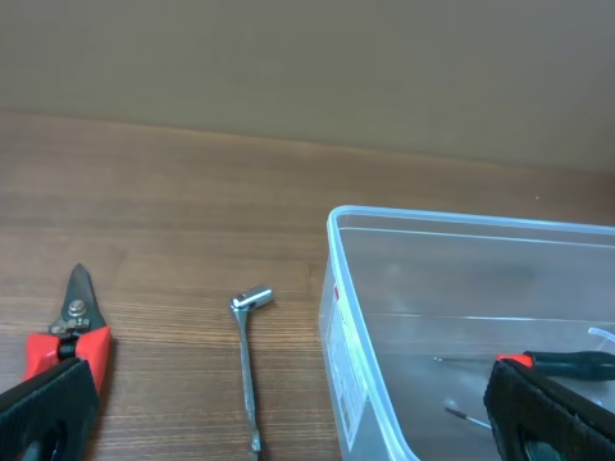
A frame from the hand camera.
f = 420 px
> Suppose the robot picks up the wrench at pixel (258, 296), then the screwdriver at pixel (588, 365). Which way does its hand move between the picks, left or right?
right
> If the robot exchanged the positions of the wrench at pixel (258, 296) and the screwdriver at pixel (588, 365), would the screwdriver at pixel (588, 365) appear on the left or right of the wrench at pixel (258, 296)?
left
> Suppose two copies of the pliers at pixel (78, 337) slid sideways at the same speed in opposite directions. Which way, right or left, is the one that exits the photo last going?
right
